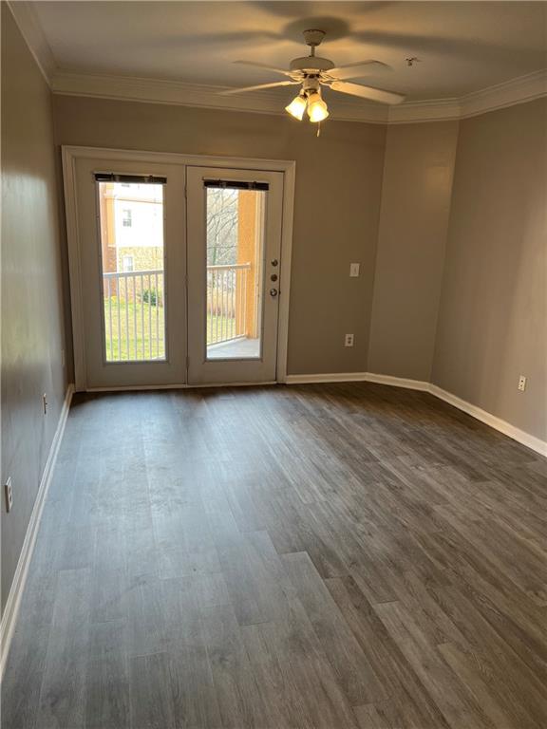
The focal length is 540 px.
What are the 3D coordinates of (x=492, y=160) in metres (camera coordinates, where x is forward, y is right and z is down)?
(4.12, 1.68, -1.57)

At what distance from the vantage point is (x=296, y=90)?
417cm

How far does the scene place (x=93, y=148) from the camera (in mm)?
4141

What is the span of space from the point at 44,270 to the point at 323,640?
261cm

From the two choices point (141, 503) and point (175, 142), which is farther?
point (175, 142)

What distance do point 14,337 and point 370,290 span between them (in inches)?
138

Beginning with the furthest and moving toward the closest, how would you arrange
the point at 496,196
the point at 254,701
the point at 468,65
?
the point at 496,196
the point at 468,65
the point at 254,701

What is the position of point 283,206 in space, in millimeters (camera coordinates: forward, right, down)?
(4672, 87, -1376)

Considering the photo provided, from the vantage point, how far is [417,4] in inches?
99.2

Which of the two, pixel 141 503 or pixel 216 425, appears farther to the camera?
pixel 216 425

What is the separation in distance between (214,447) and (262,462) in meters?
0.39

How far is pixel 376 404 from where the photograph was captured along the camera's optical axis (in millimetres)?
4590

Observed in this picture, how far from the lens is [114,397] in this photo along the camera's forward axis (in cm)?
451

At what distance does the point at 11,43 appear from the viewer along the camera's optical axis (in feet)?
8.06

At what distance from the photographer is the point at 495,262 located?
4148mm

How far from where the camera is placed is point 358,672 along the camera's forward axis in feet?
6.02

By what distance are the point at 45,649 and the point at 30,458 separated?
0.93 meters

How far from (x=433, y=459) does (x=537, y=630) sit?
154cm

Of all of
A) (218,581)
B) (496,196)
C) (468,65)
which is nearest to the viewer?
(218,581)

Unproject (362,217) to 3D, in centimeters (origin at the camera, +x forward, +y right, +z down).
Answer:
(487, 81, -133)

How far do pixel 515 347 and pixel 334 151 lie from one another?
225cm

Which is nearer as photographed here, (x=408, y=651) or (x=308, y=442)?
(x=408, y=651)

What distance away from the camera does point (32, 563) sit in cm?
232
